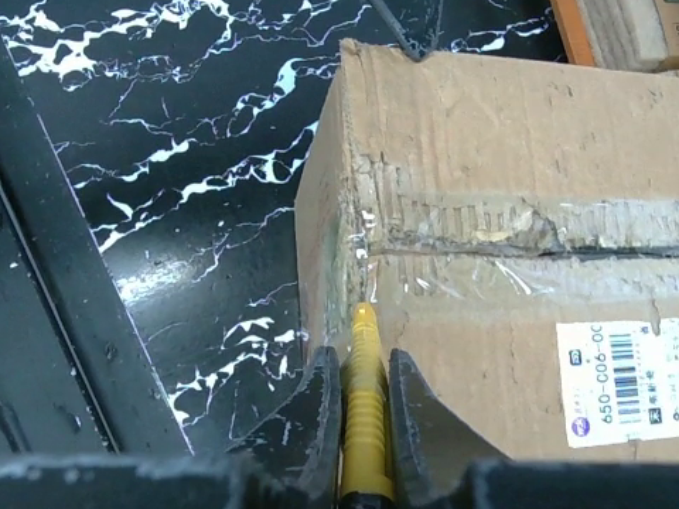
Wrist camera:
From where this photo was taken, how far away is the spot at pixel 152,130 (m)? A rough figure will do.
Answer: 0.41
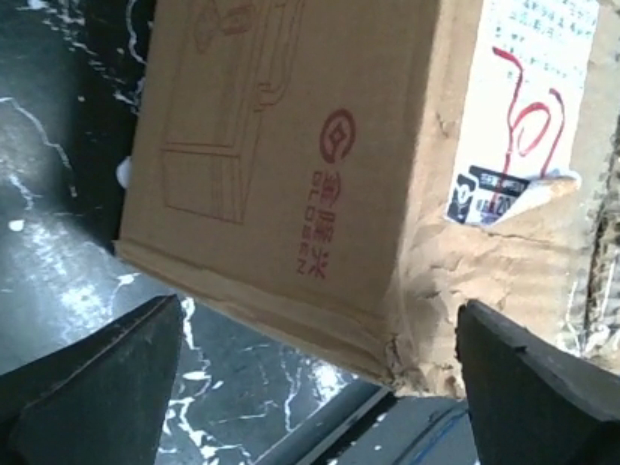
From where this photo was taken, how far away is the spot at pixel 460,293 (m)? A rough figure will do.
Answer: 0.16
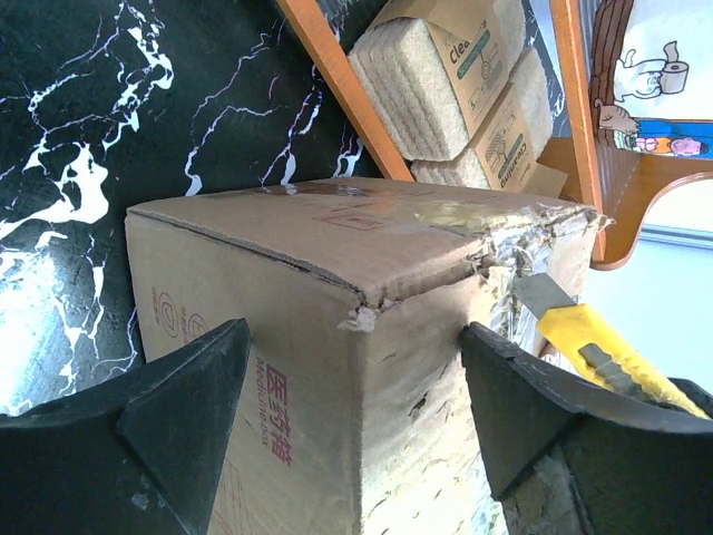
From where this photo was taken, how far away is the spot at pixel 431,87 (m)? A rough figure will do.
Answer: 0.29
